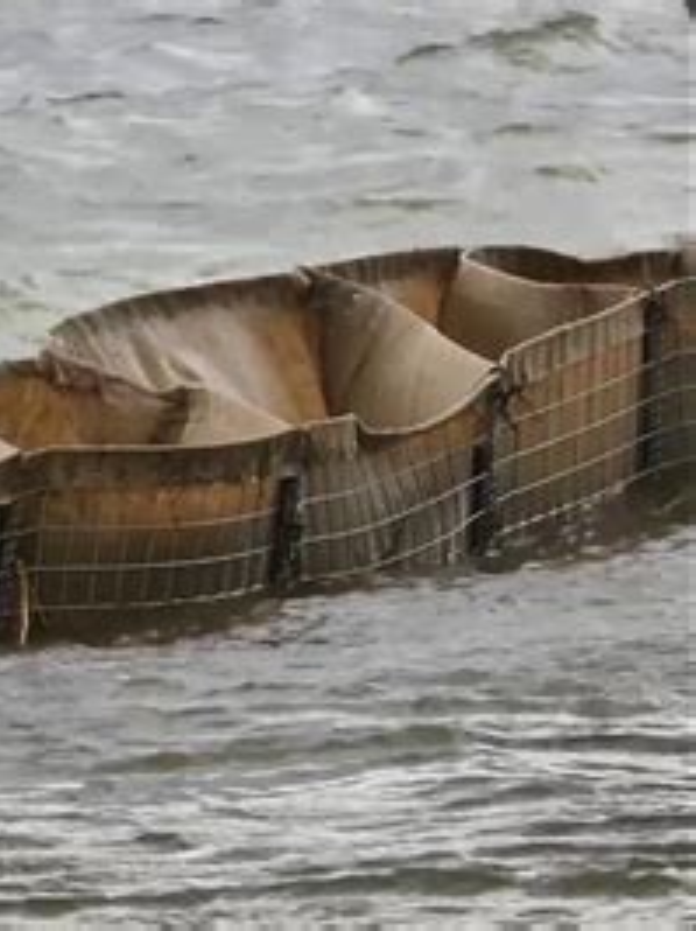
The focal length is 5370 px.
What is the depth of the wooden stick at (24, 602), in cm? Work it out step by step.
Opposite edges: (24, 561), (24, 645)
Actual size ≈ 32.1 cm
Size in the image = 645 − 561 = 84 px
Depth = focal length × actual size / size in the image = 5370 × 32.1 / 84 = 2052.1 cm
